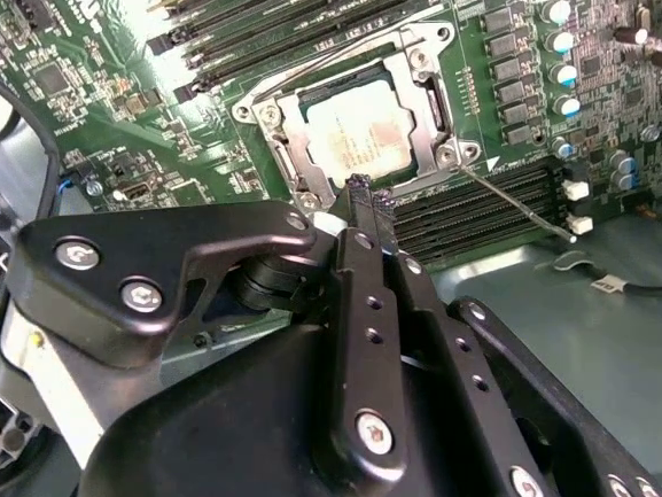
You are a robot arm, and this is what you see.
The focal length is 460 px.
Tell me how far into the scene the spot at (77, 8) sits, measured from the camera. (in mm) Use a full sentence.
The depth of the spot at (77, 8) is 185 mm.
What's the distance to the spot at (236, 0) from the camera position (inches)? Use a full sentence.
In this image, the depth of the spot at (236, 0) is roughly 7.1 in.
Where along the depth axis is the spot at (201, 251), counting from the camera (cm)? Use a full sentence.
The spot at (201, 251) has a depth from the camera of 8.7 cm.
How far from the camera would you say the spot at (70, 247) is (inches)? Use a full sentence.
The z-distance from the camera to the spot at (70, 247) is 2.8 in.
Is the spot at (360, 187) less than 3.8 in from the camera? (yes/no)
No
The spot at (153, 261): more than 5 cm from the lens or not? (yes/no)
Yes
